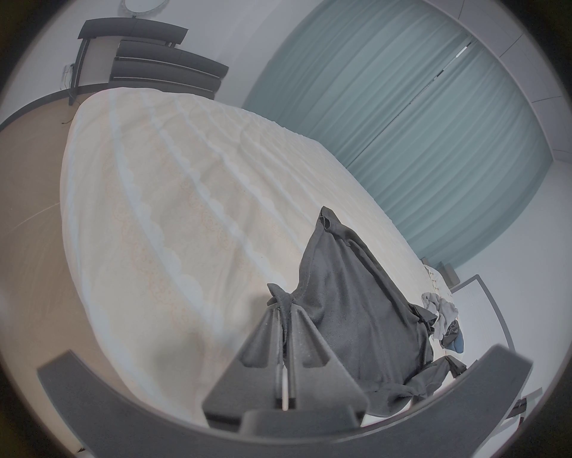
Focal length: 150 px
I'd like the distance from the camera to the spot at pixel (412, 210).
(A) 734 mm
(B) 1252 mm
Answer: (B)
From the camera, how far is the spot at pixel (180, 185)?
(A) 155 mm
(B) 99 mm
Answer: (A)
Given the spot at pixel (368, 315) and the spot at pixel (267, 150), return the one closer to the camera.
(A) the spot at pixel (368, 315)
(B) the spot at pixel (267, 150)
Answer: (A)
